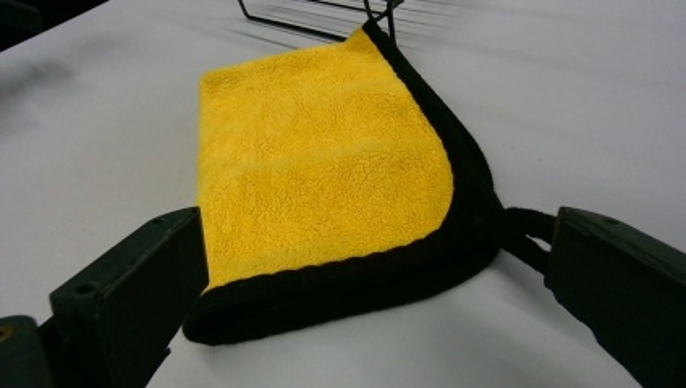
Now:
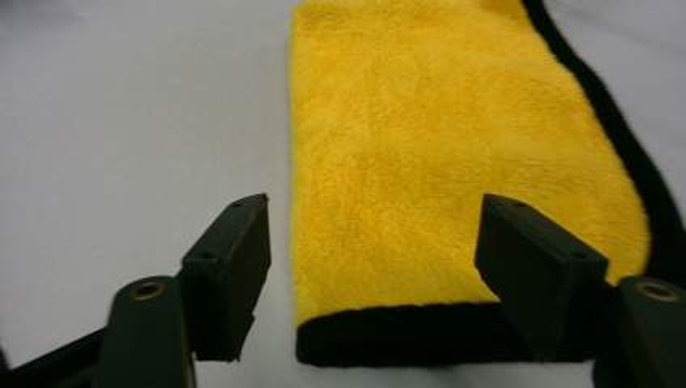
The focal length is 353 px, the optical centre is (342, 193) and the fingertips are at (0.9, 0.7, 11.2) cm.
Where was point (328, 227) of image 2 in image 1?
[215, 235]
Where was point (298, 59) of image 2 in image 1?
[204, 116]
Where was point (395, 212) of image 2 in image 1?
[268, 213]
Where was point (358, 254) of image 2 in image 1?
[237, 250]
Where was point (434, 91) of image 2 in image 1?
[306, 118]
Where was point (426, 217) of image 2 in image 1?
[291, 212]
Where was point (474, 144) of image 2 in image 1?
[332, 150]
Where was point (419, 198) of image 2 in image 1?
[286, 198]
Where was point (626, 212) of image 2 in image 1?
[442, 176]
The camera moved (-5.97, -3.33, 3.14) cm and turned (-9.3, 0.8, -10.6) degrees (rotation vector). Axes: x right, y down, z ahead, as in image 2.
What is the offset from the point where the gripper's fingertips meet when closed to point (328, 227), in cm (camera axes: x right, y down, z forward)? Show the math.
Same point in image 1: (215, 235)
Lens distortion: small
Without the rotation = (215, 235) rotated by (9.3, -0.8, 10.6) degrees = (209, 153)
Parallax in x = 209 - 328 = -119 px
Pixels from centre = 209 - 342 = -133 px
Depth = (focal length * move right - pixels from centre * move ahead) / parallax = (353 * (-5.97) - (-133) * 3.14) / (-119) = (-2107.41 - (-417.62)) / (-119) = -1689.79 / (-119) = 14.2 cm
Right of the camera = (x - centre x) * depth / focal length = (328 - 342) * 14.2 / 353 = -0.6 cm
Down from the camera = (y - centre y) * depth / focal length = (227 - 193) * 14.2 / 353 = 1.4 cm
From the fingertips = (right, down, depth) - fingertips = (-0.6, 1.4, 14.2) - (0.9, 0.7, 11.2) = (-1.5, 0.7, 3.0) cm
Would the fingertips close on that exact spot? no
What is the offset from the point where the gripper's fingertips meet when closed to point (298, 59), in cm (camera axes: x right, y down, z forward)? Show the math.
Same point in image 1: (204, 116)
Lens distortion: small
Without the rotation = (204, 116) rotated by (9.3, -0.8, 10.6) degrees = (213, 26)
Parallax in x = 213 - 298 = -85 px
Pixels from centre = 213 - 342 = -129 px
Depth = (focal length * move right - pixels from centre * move ahead) / parallax = (353 * (-5.97) - (-129) * 3.14) / (-85) = (-2107.41 - (-405.06)) / (-85) = -1702.35 / (-85) = 20.0 cm
Right of the camera = (x - centre x) * depth / focal length = (298 - 342) * 20.0 / 353 = -2.5 cm
Down from the camera = (y - centre y) * depth / focal length = (59 - 193) * 20.0 / 353 = -7.6 cm
From the fingertips = (right, down, depth) - fingertips = (-2.5, -7.6, 20.0) - (0.9, 0.7, 11.2) = (-3.4, -8.3, 8.8) cm
Would the fingertips close on that exact spot? no
